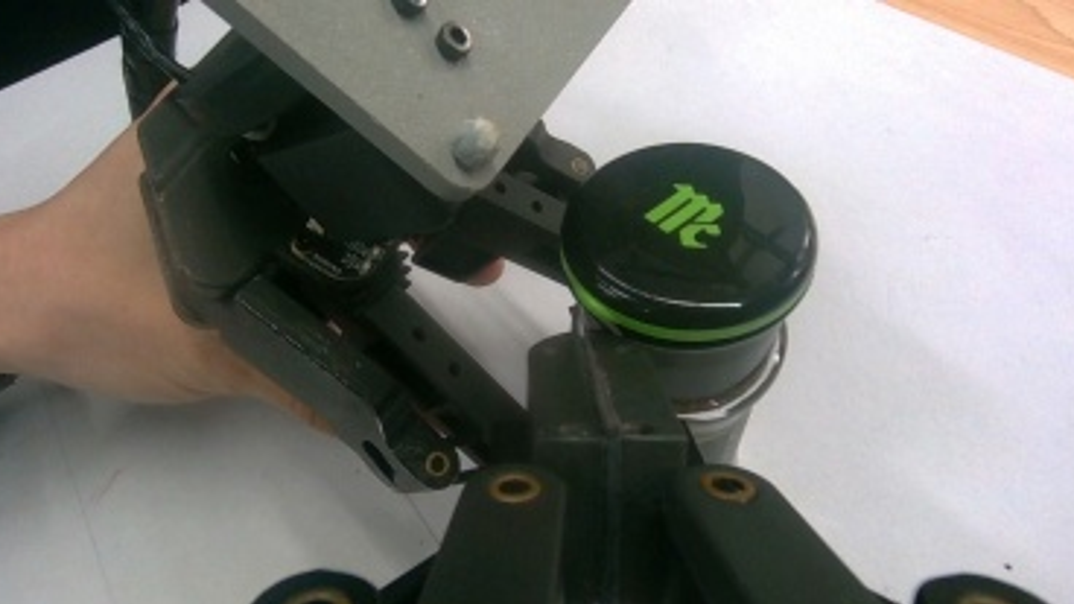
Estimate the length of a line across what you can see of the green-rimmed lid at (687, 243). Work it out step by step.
Actual size ≈ 3.9 cm
Opposite edges: (564, 243), (815, 243)
Apparent size = 815 − 564 = 251 px
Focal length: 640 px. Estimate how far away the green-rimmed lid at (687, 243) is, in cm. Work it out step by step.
Depth = focal length × actual size ÷ apparent size = 640 × 3.9 ÷ 251 = 9.9 cm
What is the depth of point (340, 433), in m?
0.126
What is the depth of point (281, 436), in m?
0.215
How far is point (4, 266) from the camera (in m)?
0.150
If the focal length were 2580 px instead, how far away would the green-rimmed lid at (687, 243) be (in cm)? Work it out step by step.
Depth = focal length × actual size ÷ apparent size = 2580 × 3.9 ÷ 251 = 40.1 cm
